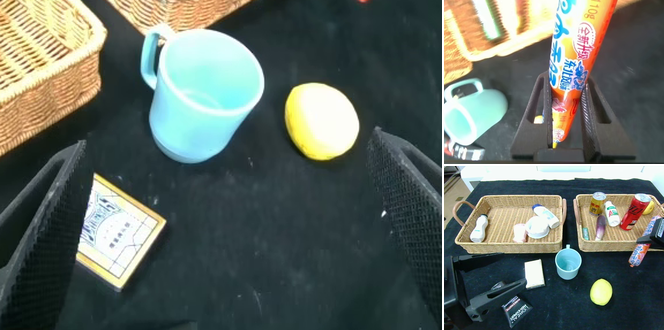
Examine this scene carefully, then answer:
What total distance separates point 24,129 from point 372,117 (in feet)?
1.183

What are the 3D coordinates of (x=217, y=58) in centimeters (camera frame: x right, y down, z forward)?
(-0.3, -8.7, 30.2)

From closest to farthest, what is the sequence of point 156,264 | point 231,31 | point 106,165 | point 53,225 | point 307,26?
point 53,225
point 156,264
point 106,165
point 231,31
point 307,26

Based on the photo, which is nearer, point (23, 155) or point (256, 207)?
point (23, 155)

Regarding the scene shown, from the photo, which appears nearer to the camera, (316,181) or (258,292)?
(258,292)

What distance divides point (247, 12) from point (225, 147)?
0.199 metres

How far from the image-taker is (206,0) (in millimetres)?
376

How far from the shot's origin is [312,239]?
0.339 m

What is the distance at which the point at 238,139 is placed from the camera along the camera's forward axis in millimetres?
368

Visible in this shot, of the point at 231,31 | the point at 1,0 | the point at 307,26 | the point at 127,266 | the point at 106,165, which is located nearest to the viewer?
the point at 127,266

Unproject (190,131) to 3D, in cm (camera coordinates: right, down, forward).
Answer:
(-2.4, -2.6, 28.5)

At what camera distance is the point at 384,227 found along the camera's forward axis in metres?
0.368

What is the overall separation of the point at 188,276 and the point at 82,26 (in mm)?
223

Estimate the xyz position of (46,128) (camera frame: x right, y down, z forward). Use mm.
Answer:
(-150, -32, 312)

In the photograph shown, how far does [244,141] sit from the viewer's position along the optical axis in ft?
1.205

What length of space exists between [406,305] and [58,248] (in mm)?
334

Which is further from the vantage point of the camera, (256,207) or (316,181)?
(316,181)

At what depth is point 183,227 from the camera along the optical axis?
30.9 centimetres

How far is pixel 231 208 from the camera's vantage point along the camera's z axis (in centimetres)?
33.0

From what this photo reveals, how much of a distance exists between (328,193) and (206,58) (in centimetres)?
17.5

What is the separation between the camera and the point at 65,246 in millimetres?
96

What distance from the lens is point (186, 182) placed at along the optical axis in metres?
0.330

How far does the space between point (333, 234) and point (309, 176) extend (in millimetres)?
59
